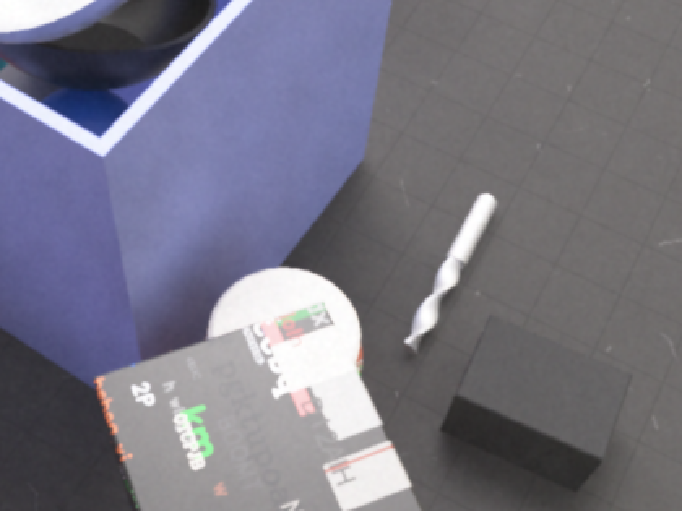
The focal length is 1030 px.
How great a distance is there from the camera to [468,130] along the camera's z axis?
61.2cm

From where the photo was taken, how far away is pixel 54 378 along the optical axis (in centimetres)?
50.7

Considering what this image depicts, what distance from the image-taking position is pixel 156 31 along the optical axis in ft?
1.67

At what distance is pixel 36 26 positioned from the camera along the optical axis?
38.8 centimetres

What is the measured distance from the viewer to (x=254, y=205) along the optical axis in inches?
18.23

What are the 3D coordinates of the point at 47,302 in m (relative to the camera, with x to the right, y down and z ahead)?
(-0.129, 0.021, 0.446)

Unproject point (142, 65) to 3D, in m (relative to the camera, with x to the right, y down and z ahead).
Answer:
(-0.086, -0.082, 0.443)

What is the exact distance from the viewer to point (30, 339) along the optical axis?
1.659 ft

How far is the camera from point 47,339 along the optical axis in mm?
488

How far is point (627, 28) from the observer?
2.185 feet

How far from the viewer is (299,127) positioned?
465 millimetres
